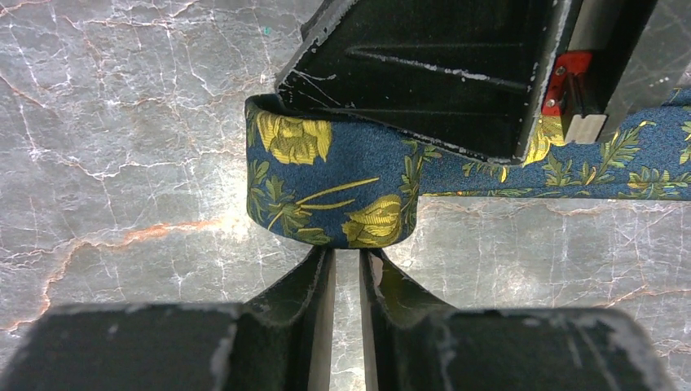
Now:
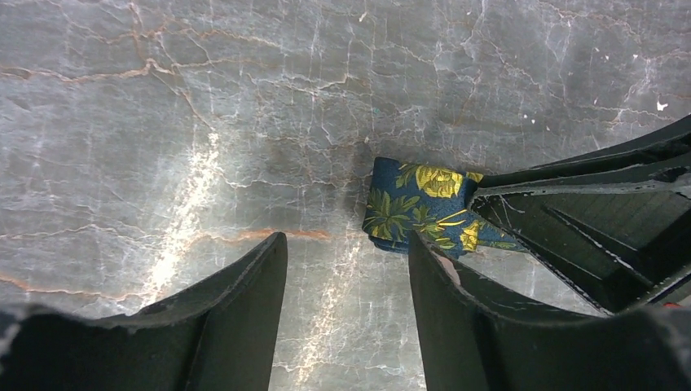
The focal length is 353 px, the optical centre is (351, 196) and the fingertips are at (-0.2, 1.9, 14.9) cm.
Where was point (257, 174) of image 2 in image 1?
[124, 157]
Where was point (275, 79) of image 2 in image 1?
[106, 16]
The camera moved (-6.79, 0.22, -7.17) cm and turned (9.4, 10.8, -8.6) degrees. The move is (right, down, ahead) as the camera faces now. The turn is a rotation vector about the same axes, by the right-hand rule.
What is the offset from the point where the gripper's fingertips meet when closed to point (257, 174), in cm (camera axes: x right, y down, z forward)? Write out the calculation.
Same point in image 1: (124, 157)
Lens distortion: small
Corrected for the turn = (124, 157) rotated by (-9.4, -10.8, 8.6) degrees = (26, 170)
Parallax in x = 26 − 257 = -231 px
Pixels from centre = 26 − 351 = -325 px
Depth = (focal length × move right − pixels from centre × move ahead) ÷ parallax = (353 × (-6.79) − (-325) × (-7.17)) ÷ (-231) = (-2396.87 − 2330.25) ÷ (-231) = -4727.12 ÷ (-231) = 20.5 cm
Right of the camera = (x − centre x) × depth ÷ focal length = (257 − 351) × 20.5 ÷ 353 = -5.5 cm
Down from the camera = (y − centre y) × depth ÷ focal length = (174 − 196) × 20.5 ÷ 353 = -1.3 cm
From the fingertips = (right, down, depth) − fingertips = (-5.5, -1.3, 20.5) − (-0.2, 1.9, 14.9) = (-5.3, -3.2, 5.6) cm
If I closed now, would that point be between the fingertips? no
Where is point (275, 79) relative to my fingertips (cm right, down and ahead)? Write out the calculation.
Same point in image 1: (106, 16)
Lens distortion: small
Corrected for the turn = (106, 16) rotated by (-9.4, -10.8, 8.6) degrees = (48, 22)
Parallax in x = 48 − 275 = -227 px
Pixels from centre = 48 − 351 = -303 px
Depth = (focal length × move right − pixels from centre × move ahead) ÷ parallax = (353 × (-6.79) − (-303) × (-7.17)) ÷ (-227) = (-2396.87 − 2172.51) ÷ (-227) = -4569.38 ÷ (-227) = 20.1 cm
Right of the camera = (x − centre x) × depth ÷ focal length = (275 − 351) × 20.1 ÷ 353 = -4.3 cm
Down from the camera = (y − centre y) × depth ÷ focal length = (79 − 196) × 20.1 ÷ 353 = -6.7 cm
From the fingertips = (right, down, depth) − fingertips = (-4.3, -6.7, 20.1) − (-0.2, 1.9, 14.9) = (-4.1, -8.6, 5.2) cm
If I closed now, would that point be between the fingertips? no
